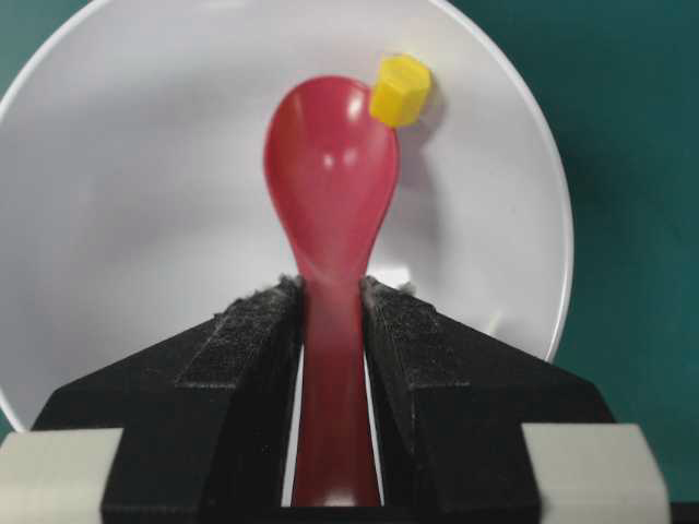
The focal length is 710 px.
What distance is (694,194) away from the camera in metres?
0.245

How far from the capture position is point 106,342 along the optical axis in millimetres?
208

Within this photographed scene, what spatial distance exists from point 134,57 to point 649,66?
172 mm

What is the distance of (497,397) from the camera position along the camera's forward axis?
0.277ft

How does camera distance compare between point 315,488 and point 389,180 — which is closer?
point 315,488

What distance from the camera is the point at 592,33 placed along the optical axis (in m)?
0.247

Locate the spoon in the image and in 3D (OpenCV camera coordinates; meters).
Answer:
(331, 197), at (-0.003, -0.018, 0.171)

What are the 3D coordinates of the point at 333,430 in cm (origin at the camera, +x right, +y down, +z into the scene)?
(-0.2, 2.8, 12.4)

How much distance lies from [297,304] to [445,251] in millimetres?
89

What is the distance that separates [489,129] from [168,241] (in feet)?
0.342

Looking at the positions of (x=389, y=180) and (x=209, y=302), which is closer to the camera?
(x=389, y=180)

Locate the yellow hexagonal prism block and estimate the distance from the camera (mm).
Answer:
[401,91], 175 mm

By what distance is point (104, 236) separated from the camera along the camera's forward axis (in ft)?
0.699

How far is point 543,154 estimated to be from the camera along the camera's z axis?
0.182 metres

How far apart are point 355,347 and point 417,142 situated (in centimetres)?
9.8

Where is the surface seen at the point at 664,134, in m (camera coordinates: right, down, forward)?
(0.111, -0.048, 0.246)

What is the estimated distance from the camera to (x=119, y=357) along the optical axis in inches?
8.22

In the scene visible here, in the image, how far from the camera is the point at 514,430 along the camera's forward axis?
0.079 meters

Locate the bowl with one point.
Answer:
[131, 197]
